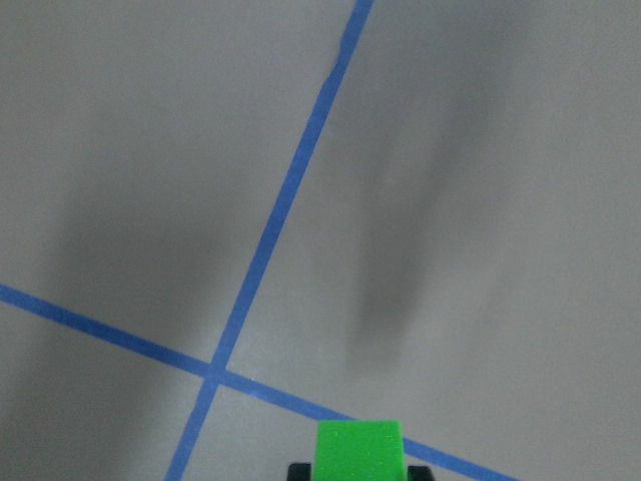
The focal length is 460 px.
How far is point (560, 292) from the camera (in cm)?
31.2
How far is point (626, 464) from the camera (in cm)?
32.5
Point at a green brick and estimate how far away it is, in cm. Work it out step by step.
Location: (360, 443)
Opposite edges: (315, 450), (404, 450)
Span in the image = 404 - 315 = 89 px
True span ≈ 3.1 cm
Depth = focal length × true span / span in the image = 460 × 3.1 / 89 = 16.0 cm
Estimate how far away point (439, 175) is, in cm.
30.0
